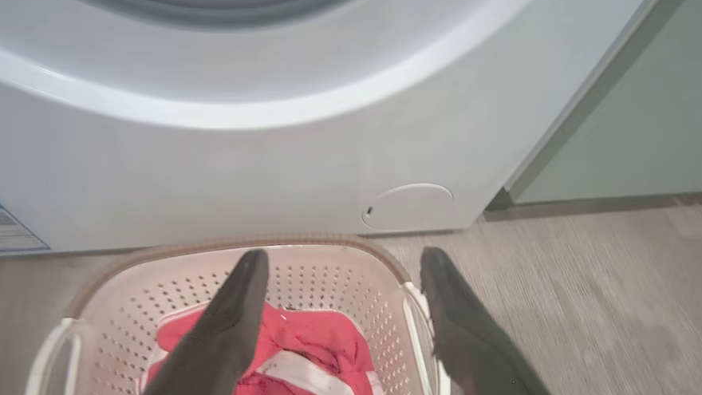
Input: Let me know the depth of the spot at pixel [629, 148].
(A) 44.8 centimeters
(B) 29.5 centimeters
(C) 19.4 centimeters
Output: A
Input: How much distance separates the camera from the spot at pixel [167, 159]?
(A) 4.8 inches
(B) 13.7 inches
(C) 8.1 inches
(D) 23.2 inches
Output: B
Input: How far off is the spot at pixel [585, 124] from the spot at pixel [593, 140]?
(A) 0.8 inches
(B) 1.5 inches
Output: B
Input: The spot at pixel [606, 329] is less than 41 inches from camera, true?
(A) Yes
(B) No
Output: A
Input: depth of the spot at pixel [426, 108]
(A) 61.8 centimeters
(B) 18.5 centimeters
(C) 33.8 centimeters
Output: C
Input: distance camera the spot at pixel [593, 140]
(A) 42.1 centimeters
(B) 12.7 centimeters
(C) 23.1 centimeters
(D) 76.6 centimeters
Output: A
